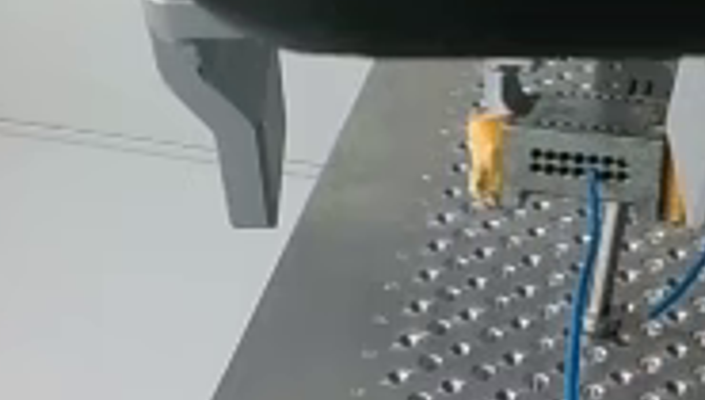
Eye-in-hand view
Of the two, the surface at (219, 333) and the connector at (577, 161), the farther is the surface at (219, 333).
Of the surface at (485, 238) and the surface at (55, 230), the more distant from the viewpoint is the surface at (55, 230).
Out of the surface at (367, 314) and the surface at (51, 150), closest to the camera is the surface at (367, 314).
